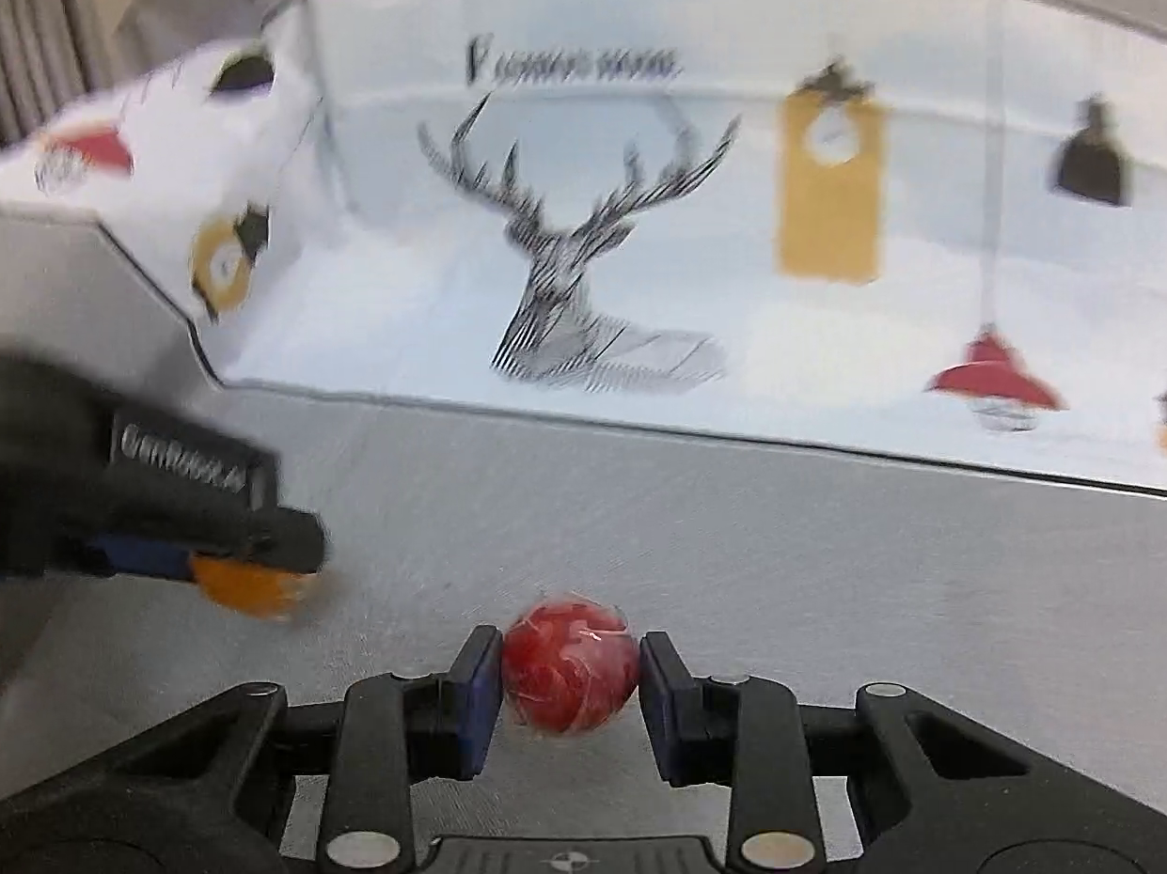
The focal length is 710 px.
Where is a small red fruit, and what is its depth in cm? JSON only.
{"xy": [570, 679], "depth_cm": 13.0}
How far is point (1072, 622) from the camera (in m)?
0.228
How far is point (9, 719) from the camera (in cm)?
22.6
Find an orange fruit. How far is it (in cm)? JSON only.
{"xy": [250, 590], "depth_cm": 19.2}
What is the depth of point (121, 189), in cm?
29.9
